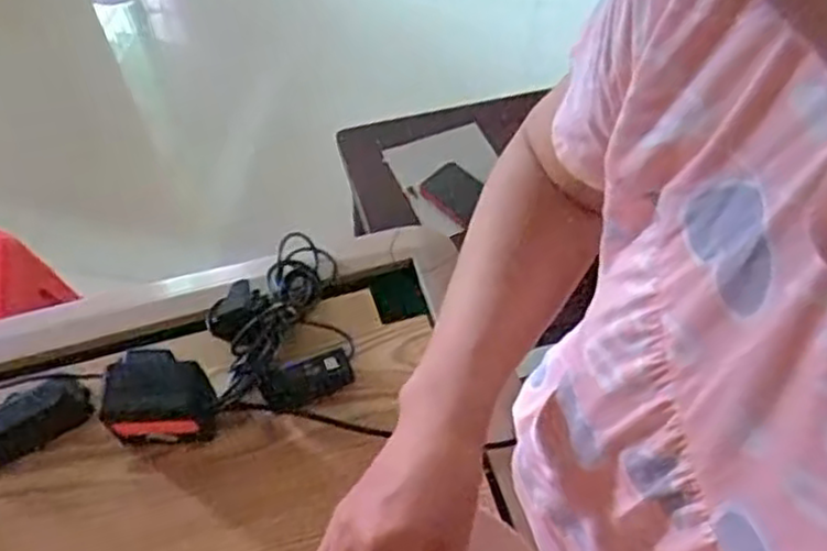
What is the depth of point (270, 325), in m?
0.685
